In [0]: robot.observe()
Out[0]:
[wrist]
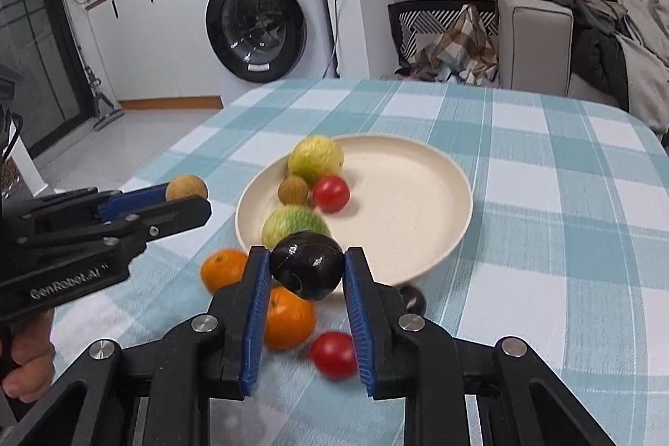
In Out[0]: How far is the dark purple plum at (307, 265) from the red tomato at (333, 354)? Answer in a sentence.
The dark purple plum at (307, 265) and the red tomato at (333, 354) sit about 3.5 inches from each other.
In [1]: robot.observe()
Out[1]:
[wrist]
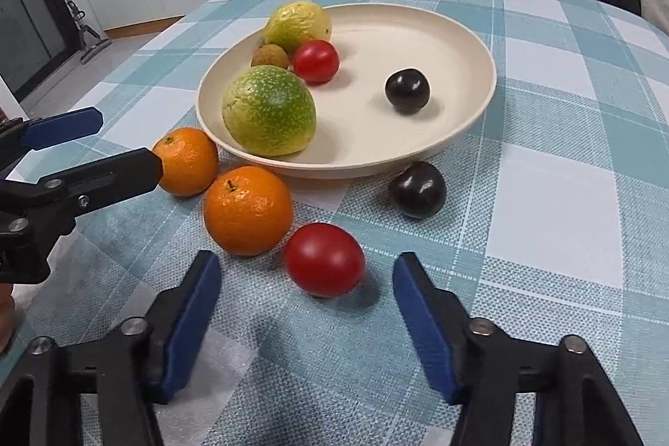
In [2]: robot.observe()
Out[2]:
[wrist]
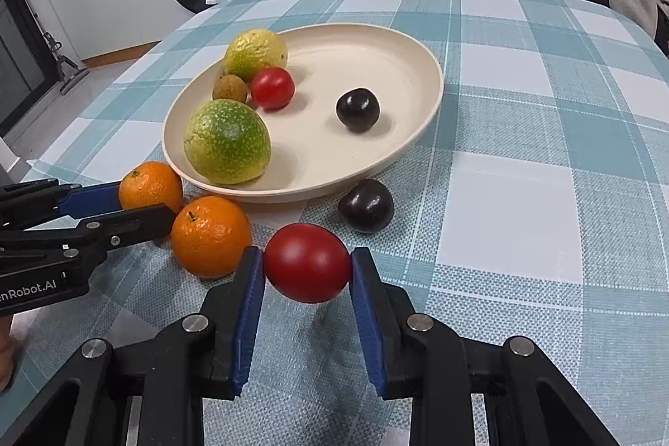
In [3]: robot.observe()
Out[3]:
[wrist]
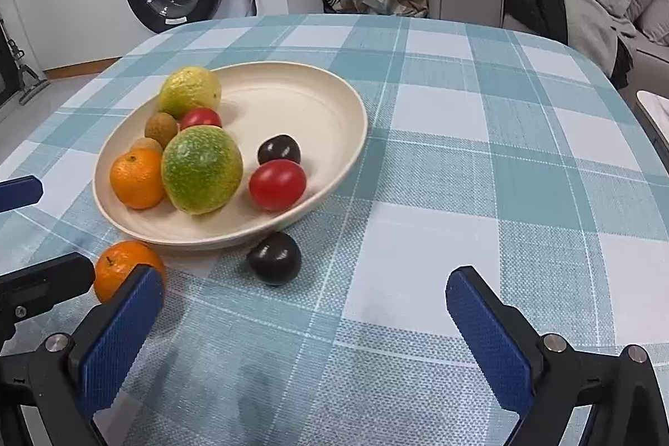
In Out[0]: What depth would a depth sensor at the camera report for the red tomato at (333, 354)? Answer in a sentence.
The camera sees the red tomato at (333, 354) at a depth of 6.7 inches.
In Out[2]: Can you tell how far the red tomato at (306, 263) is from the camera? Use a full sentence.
The camera's distance to the red tomato at (306, 263) comes out to 4.4 inches.
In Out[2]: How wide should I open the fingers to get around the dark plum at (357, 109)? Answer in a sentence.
A grasp on the dark plum at (357, 109) requires a jaw opening of about 1.0 inches.
